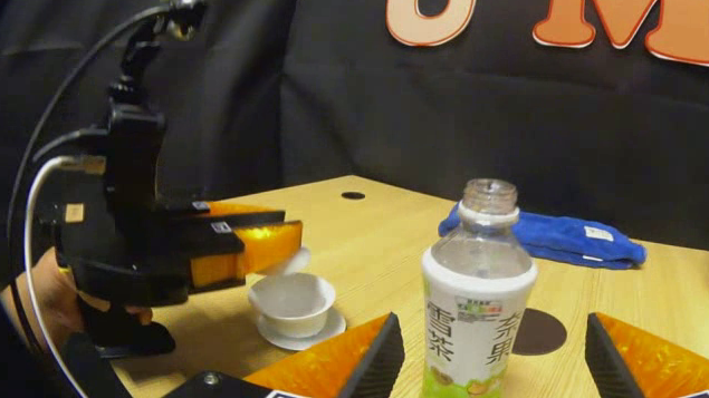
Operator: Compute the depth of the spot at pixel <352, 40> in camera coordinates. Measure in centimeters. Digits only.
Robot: 80.1
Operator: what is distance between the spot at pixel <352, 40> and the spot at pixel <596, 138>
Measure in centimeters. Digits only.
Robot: 61.8
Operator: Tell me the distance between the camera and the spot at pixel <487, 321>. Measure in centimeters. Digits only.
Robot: 15.0
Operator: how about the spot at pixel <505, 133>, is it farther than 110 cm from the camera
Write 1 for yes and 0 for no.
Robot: 0
